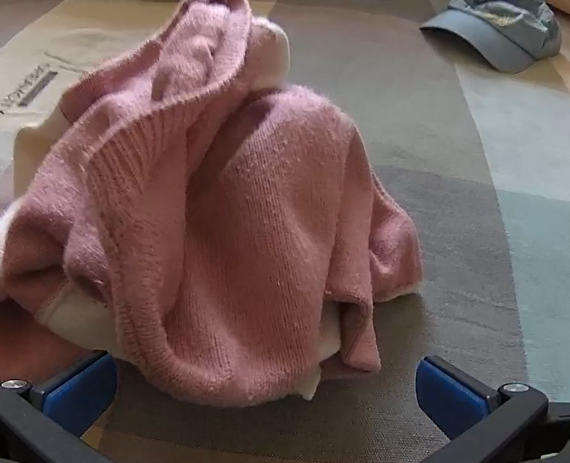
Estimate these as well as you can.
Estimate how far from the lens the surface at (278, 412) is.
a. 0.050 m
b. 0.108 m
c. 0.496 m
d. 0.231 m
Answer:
d.
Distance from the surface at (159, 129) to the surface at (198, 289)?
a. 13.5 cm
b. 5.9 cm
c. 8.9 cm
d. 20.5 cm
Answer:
b.
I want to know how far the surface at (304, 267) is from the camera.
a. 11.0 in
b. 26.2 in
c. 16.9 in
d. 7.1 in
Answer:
d.
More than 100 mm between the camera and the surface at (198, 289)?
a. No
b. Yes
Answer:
b.
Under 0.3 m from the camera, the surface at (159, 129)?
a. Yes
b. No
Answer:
a.
